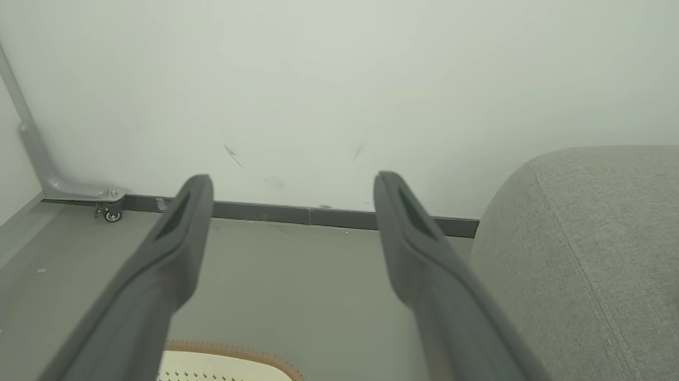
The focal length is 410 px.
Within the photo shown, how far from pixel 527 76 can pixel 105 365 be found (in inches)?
31.17

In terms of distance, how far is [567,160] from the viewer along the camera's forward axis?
0.51m

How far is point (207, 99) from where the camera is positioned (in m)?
0.81

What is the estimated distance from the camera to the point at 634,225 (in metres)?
0.39

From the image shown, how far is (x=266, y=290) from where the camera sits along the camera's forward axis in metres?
0.80

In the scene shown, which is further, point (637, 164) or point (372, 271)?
point (372, 271)

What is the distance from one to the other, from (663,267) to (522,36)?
0.46 m

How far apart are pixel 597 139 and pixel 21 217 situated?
4.063ft

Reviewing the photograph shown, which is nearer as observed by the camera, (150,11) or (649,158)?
(649,158)

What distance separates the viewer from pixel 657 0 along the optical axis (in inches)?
25.70

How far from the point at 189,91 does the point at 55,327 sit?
538 millimetres

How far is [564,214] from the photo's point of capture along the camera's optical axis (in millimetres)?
437

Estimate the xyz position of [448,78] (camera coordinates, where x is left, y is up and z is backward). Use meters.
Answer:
(-0.184, 0.194, -0.749)

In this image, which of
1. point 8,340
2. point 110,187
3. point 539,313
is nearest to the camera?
point 539,313

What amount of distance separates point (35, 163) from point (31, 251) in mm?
225

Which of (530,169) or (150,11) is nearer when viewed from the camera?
(530,169)

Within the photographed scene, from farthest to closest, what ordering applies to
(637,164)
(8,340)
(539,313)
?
(8,340), (637,164), (539,313)

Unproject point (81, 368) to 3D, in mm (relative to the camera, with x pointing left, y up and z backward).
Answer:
(40, -28, -56)

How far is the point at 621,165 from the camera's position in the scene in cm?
47.3

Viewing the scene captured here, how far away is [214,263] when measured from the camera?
857 mm

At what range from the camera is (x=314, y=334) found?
28.42 inches

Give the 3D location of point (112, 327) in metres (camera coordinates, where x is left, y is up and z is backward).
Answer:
(0.039, -0.024, -0.064)

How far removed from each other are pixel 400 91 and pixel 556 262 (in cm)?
44.7
